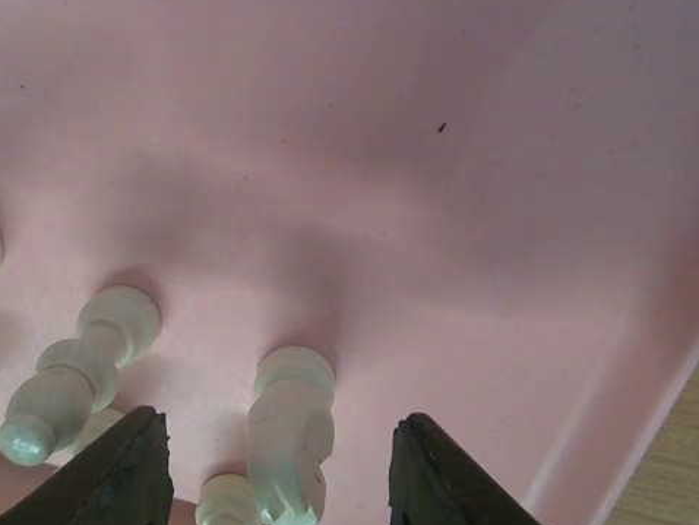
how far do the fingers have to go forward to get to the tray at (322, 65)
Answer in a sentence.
The forward distance from the fingertips along the tool axis to the tray at (322, 65) is 1.3 inches.
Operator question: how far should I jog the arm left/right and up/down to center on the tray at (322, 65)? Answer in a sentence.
Getting the TCP in line with the tray at (322, 65) takes 0.2 inches right and 2.2 inches up.
